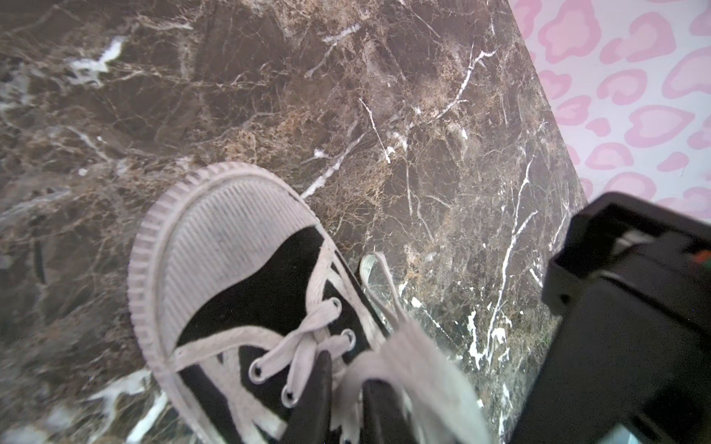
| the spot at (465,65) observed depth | 31 centimetres |
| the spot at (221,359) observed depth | 10 centimetres |
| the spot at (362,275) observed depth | 18 centimetres |
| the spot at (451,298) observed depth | 23 centimetres |
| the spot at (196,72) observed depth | 14 centimetres |
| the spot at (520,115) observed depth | 38 centimetres |
